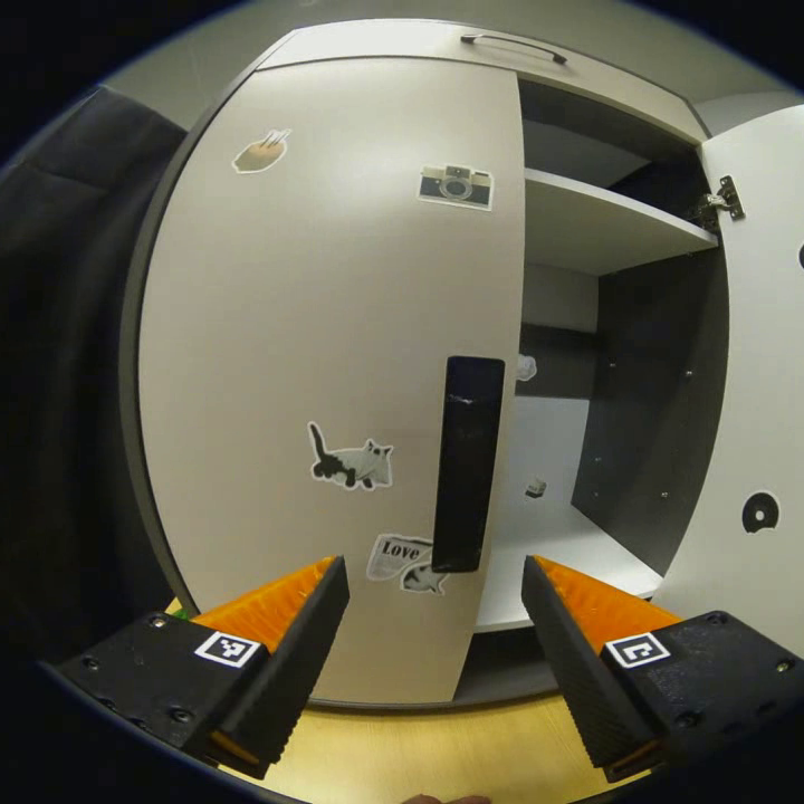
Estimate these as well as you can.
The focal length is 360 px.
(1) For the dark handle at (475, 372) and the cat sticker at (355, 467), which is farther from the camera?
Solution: the cat sticker
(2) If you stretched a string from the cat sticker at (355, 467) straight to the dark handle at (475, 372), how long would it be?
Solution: Around 9.5cm, point to point.
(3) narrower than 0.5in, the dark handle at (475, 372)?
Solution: No
